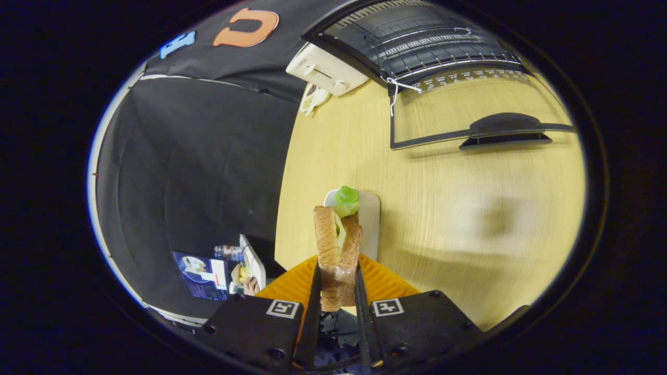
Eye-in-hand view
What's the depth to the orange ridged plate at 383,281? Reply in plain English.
I'd estimate 3.5 in.
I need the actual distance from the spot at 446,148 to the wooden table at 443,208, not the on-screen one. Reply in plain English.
Just about 3.1 in.
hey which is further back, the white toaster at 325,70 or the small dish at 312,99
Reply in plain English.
That would be the small dish.
